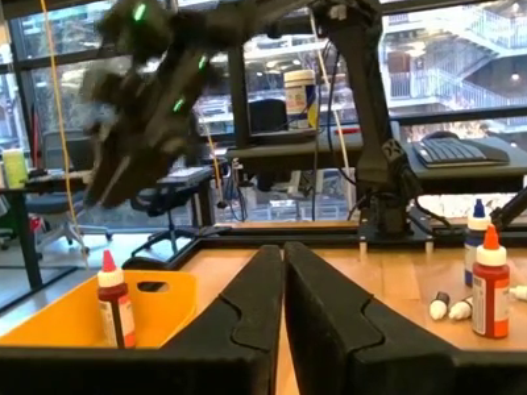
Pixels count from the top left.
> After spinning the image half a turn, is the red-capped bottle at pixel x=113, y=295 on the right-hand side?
yes
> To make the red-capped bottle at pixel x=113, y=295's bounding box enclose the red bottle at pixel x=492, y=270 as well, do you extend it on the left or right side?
right
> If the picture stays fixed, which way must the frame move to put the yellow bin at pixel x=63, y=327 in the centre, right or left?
left
